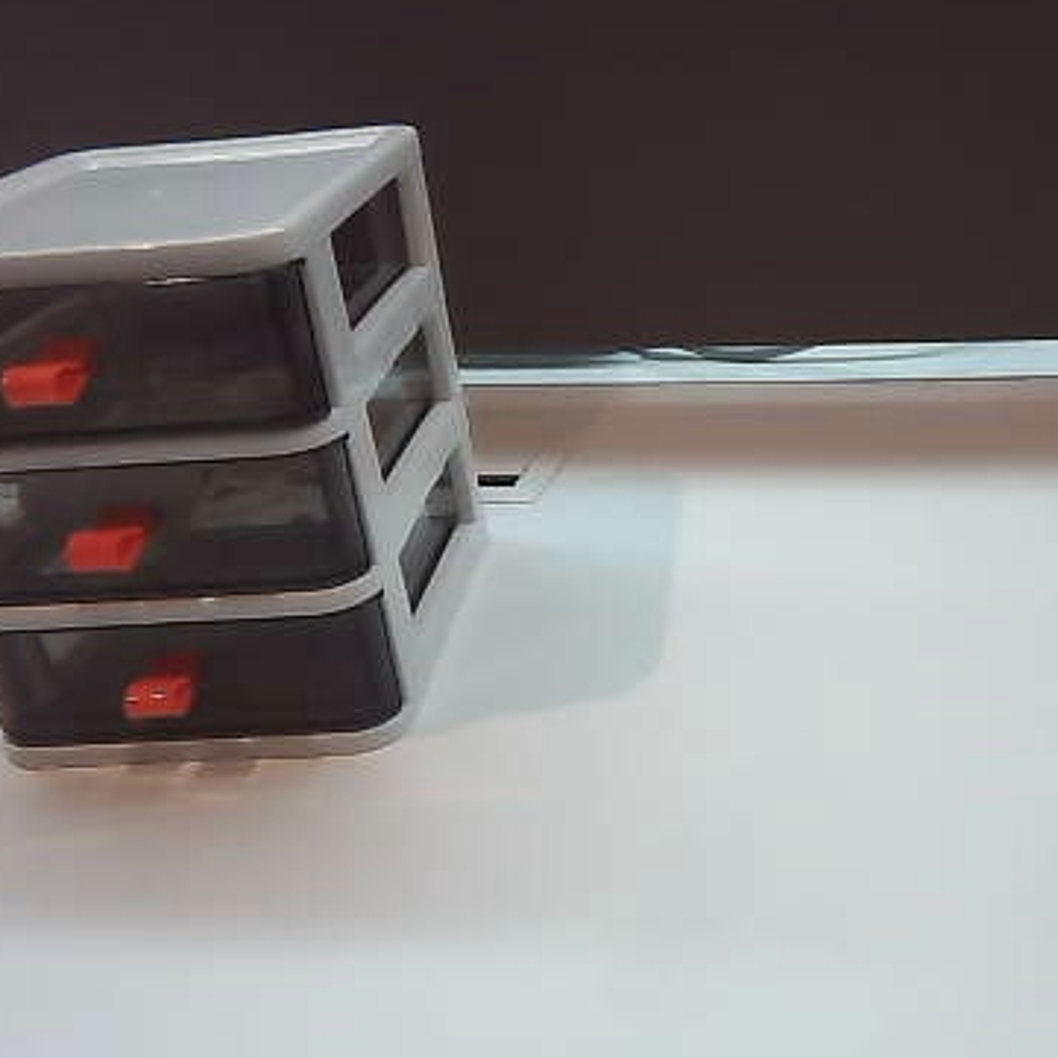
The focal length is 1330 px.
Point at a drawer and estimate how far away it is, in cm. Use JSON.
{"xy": [235, 523], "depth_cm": 38.2}
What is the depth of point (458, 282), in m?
0.676
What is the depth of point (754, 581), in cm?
49.5
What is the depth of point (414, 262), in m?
0.468
